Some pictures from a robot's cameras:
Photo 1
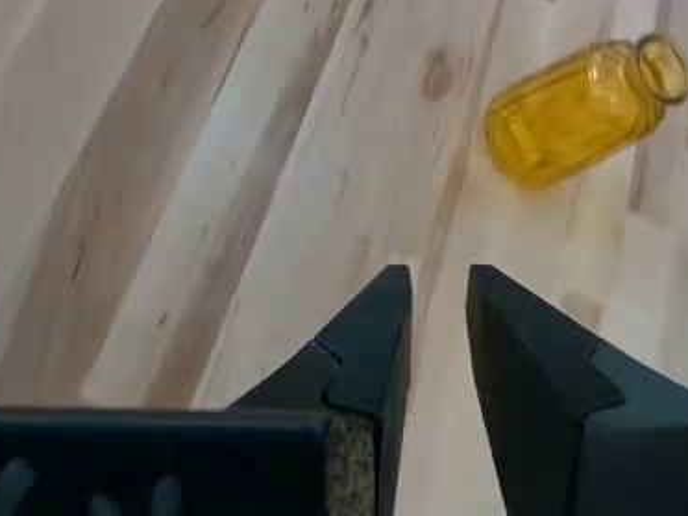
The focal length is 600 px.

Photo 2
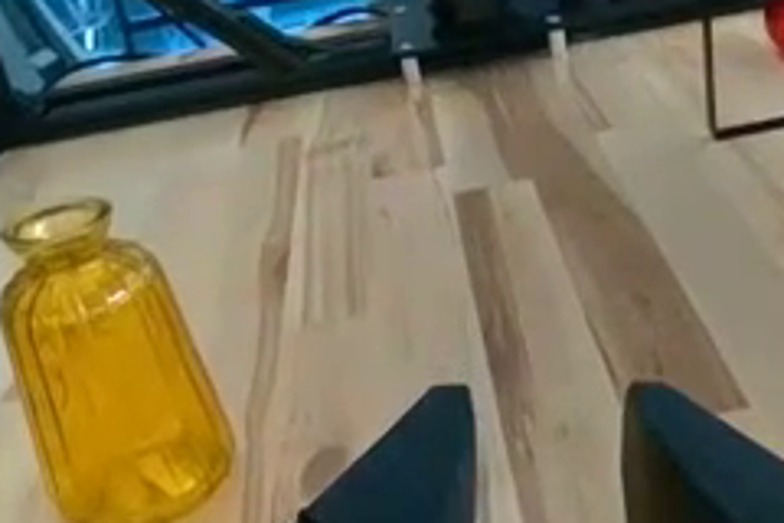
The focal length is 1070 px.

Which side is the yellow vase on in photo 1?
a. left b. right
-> b.
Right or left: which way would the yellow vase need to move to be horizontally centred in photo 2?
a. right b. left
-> a.
